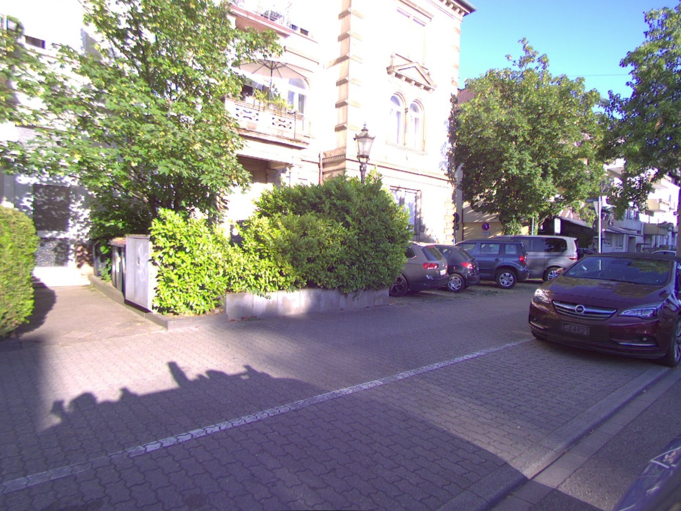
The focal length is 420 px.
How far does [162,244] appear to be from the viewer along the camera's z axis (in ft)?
21.2

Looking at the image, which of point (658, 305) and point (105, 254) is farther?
point (105, 254)

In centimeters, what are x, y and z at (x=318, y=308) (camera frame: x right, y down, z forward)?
(-44, 99, 824)

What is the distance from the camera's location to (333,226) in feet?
28.5

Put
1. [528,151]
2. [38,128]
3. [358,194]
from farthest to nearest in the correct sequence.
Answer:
1. [528,151]
2. [358,194]
3. [38,128]

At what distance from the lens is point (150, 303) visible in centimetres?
670

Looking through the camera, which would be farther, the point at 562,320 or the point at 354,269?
the point at 354,269

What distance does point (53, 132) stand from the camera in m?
6.09

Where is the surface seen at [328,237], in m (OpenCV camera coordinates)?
(-0.25, -0.35, 8.33)

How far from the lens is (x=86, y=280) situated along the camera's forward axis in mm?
10369

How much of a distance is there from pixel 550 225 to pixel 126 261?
31130 mm

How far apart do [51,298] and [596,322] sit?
9572mm

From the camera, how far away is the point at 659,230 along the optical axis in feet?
164

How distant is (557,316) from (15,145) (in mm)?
9811

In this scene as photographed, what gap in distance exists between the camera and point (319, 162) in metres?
17.5

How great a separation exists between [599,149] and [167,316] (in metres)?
12.3

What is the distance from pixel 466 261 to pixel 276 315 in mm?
7324

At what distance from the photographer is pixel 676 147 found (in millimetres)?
10759

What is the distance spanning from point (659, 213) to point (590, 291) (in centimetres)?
6120

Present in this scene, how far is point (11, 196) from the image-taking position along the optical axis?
9.58m

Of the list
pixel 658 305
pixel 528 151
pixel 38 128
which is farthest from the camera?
pixel 528 151

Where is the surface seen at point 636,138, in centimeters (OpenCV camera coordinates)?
(710, -270, 1037)

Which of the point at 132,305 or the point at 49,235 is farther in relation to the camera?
the point at 49,235
